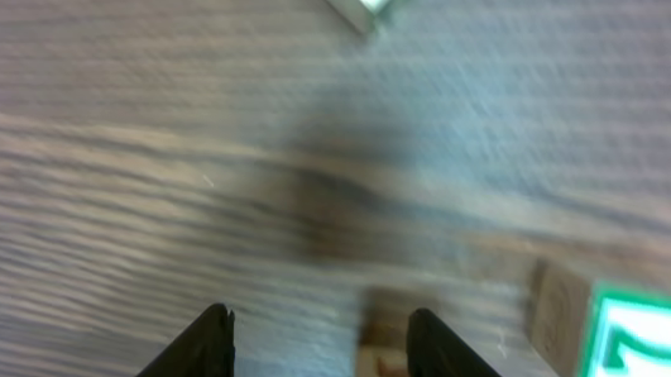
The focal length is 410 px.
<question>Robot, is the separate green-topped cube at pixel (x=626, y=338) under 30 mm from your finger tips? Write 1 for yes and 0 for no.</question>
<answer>0</answer>
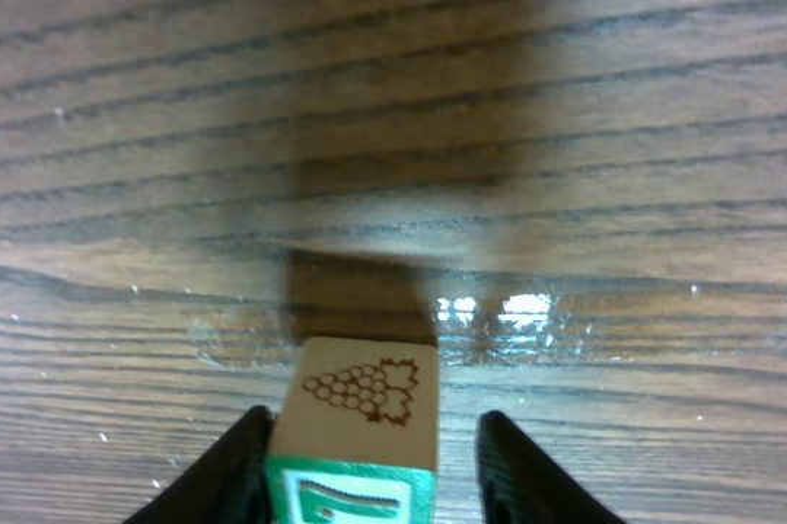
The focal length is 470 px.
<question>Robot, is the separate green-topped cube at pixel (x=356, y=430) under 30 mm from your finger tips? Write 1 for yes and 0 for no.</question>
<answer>1</answer>
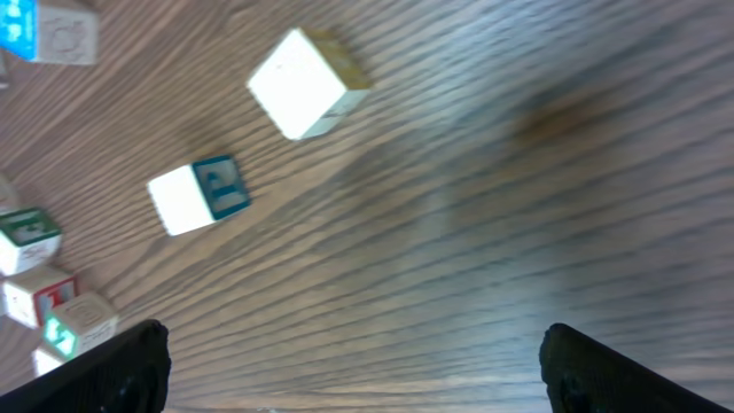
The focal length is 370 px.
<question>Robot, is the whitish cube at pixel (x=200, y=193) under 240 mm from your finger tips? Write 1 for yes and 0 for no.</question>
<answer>1</answer>
